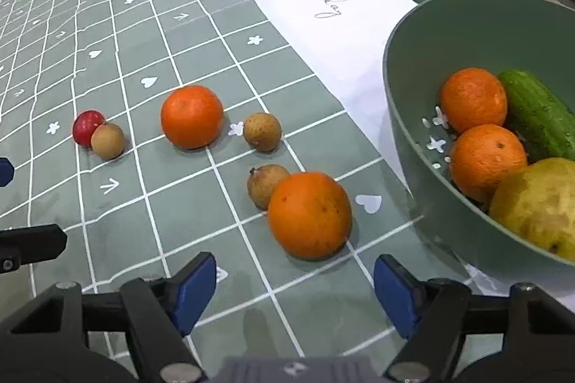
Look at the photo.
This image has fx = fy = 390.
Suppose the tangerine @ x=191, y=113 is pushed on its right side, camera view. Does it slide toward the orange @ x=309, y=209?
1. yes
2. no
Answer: 2.
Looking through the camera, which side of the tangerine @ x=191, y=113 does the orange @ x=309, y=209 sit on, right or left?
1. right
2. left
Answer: 1.
